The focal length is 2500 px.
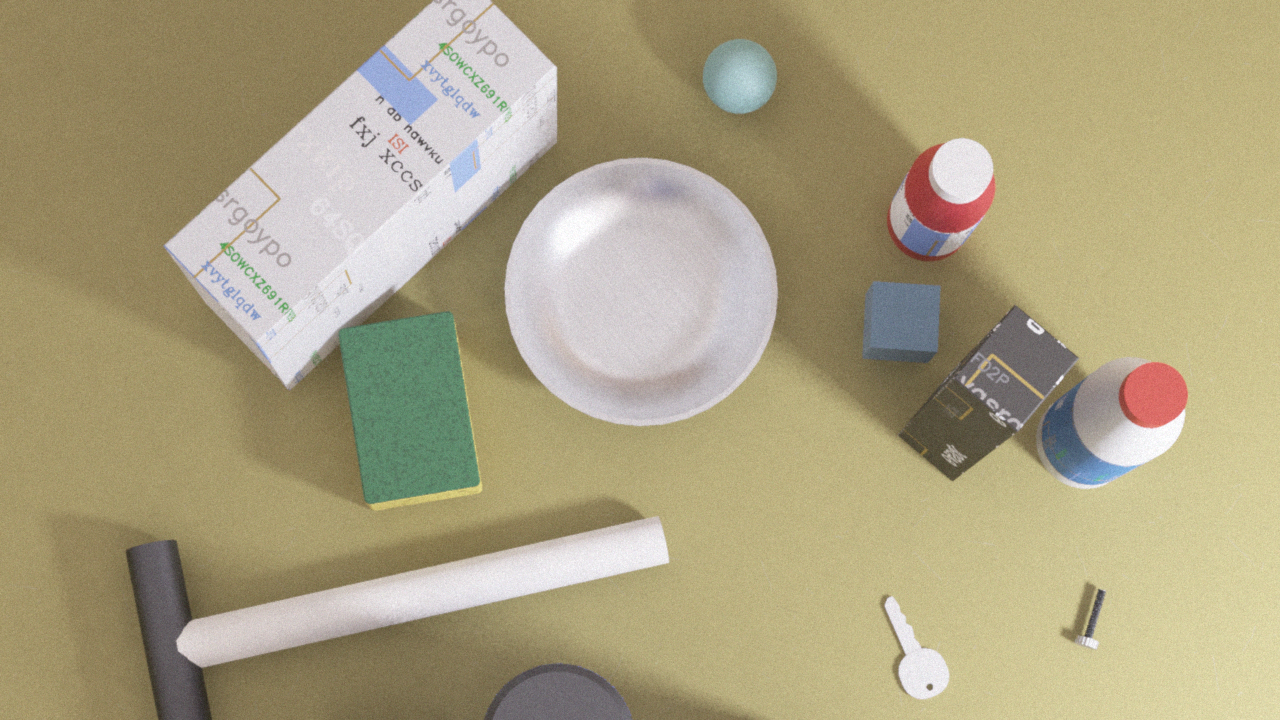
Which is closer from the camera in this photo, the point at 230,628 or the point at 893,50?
the point at 230,628

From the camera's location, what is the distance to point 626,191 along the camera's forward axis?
52.56 inches

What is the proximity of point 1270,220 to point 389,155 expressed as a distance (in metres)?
0.49

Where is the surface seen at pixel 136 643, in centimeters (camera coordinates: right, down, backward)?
(-26.2, 14.8, -130.3)

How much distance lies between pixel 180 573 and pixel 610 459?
232 millimetres

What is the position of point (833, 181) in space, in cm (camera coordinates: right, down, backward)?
(10.5, -9.7, -135.6)

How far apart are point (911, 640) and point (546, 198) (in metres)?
0.30

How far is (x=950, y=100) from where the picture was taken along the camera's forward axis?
1365mm

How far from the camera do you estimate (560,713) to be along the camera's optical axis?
1.20 metres

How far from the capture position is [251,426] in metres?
1.32

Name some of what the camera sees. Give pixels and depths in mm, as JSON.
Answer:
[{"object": "key", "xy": [916, 659], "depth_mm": 1311}, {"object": "block", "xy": [901, 322], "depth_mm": 1308}]

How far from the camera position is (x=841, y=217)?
4.437ft

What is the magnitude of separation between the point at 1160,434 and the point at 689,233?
11.17 inches

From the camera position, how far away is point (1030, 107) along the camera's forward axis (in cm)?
136.6

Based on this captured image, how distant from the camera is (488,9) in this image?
3.985ft

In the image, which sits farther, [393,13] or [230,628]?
[393,13]

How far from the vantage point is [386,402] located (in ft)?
4.23
